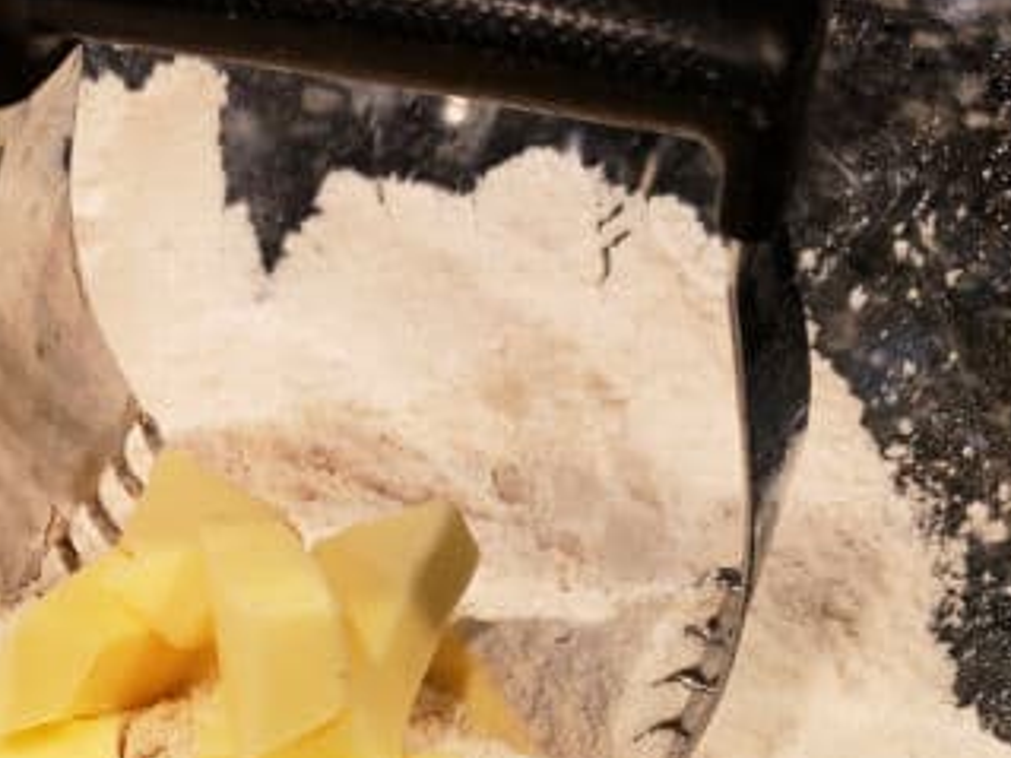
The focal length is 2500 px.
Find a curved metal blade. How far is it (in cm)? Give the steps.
Position in the image: (36, 344)
Endpoints: (17, 591), (74, 52)
Size in pixels = √((74 - 17)² + (591 - 52)²) = 542 px
True size ≈ 6.5 cm
Distance from the camera = focal length · true size / size in pixels = 2500 · 6.5 / 542 = 30.0 cm
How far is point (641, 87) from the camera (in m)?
0.23
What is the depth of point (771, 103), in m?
0.23
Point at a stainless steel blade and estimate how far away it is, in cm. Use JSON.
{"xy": [762, 477], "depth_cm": 25.1}
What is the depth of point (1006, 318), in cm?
30.8
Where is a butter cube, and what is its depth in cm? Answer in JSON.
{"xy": [381, 664], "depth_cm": 26.4}
